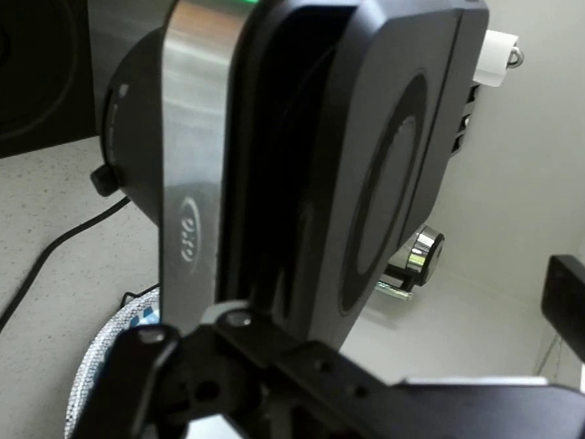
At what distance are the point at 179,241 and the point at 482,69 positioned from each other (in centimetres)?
66.6

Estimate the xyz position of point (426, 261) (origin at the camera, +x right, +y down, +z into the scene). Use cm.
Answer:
(29.0, 9.2, 102.6)

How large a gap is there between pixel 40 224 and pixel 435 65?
0.405 m

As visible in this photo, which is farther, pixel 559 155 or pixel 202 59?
pixel 559 155

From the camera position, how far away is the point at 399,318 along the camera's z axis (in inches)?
41.35

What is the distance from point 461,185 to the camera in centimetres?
114.0

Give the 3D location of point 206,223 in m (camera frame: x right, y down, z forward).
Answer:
(-0.028, 0.001, 0.158)

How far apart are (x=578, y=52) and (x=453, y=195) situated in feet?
1.317

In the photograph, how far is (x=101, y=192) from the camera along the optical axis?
0.785ft

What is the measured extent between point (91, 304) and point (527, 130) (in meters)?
0.916

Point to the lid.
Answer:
[388,195]

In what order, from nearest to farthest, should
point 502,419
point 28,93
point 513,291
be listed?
point 502,419 → point 28,93 → point 513,291

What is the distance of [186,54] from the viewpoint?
0.139 meters

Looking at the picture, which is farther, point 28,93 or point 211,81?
point 28,93

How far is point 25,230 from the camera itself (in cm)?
46.8

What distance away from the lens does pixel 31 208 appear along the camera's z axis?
463mm

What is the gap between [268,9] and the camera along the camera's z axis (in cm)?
13.5

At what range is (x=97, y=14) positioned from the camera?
39.6 cm

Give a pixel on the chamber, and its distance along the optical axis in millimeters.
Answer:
(244, 130), 142 millimeters
